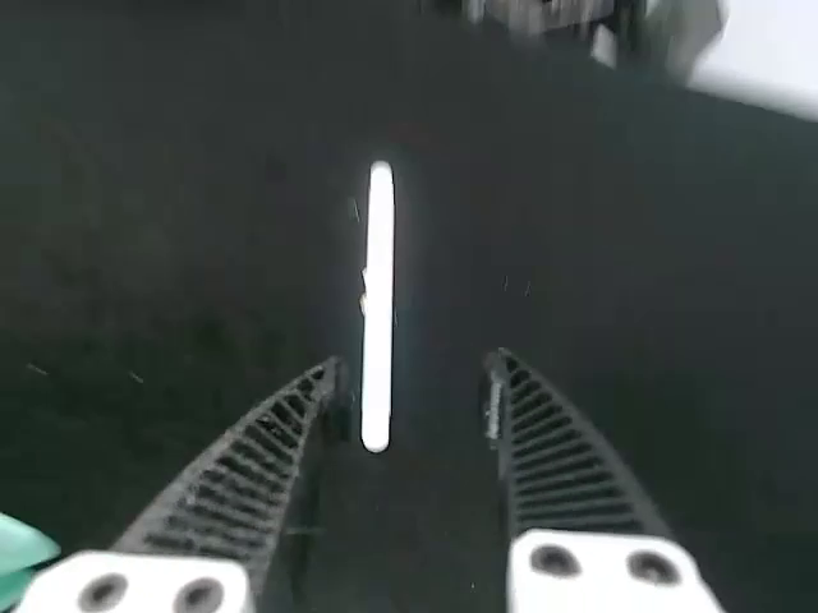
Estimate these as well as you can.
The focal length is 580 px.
Distance, the white pen @ column 378, row 307 to the table @ column 663, row 231? (in m)
Answer:
0.172 meters.
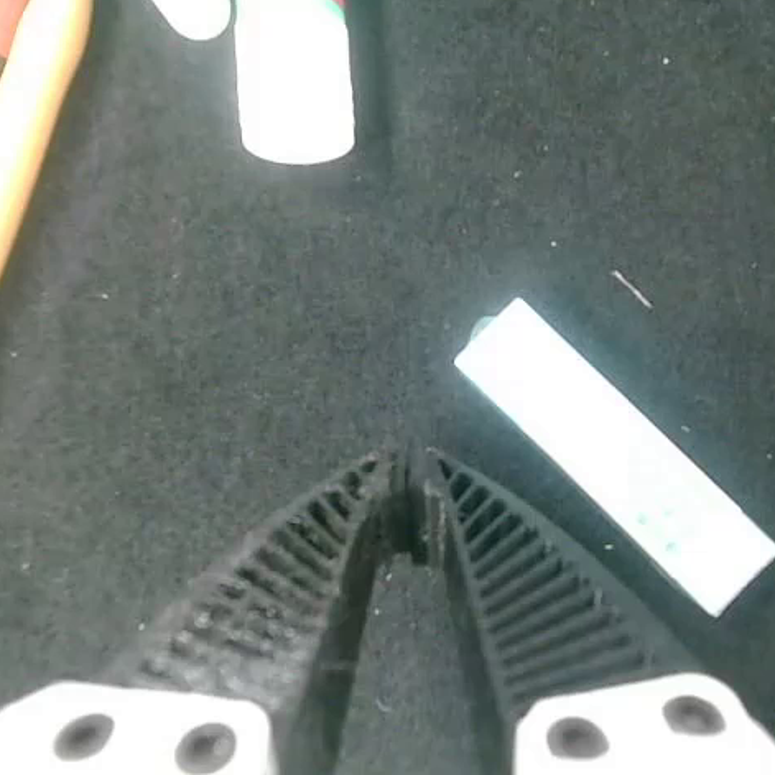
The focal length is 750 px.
Distance, the glue stick @ column 293, row 71 to the small white block @ column 611, row 454? (in m)
Answer:
0.087 meters.
